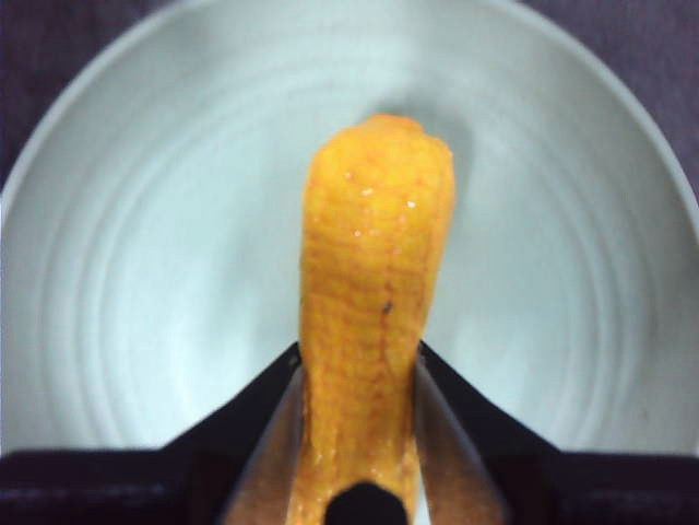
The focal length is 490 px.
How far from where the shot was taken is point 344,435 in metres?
0.113

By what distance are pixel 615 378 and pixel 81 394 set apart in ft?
0.529

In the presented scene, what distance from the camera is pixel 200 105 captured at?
0.140 metres

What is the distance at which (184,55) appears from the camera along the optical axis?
13.1 cm

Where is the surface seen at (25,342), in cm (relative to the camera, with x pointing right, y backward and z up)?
(-9.3, -13.8, -2.3)

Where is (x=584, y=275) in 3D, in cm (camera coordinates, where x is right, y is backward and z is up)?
(6.8, -14.9, -0.4)

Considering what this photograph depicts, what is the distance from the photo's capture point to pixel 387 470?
11.5 cm

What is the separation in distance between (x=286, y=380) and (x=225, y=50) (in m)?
0.089

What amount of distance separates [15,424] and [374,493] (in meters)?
0.105

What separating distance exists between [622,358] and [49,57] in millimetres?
196

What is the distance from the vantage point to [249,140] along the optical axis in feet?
0.481

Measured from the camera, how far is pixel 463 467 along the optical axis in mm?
85

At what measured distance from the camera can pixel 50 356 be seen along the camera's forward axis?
0.469 feet

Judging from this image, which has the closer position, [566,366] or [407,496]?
[407,496]

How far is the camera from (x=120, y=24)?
0.150 meters

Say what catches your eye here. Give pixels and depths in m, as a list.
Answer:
- cob (371,318): 0.111 m
- plate (131,273): 0.149 m

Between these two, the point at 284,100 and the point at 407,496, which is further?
the point at 284,100

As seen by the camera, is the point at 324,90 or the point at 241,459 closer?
the point at 241,459
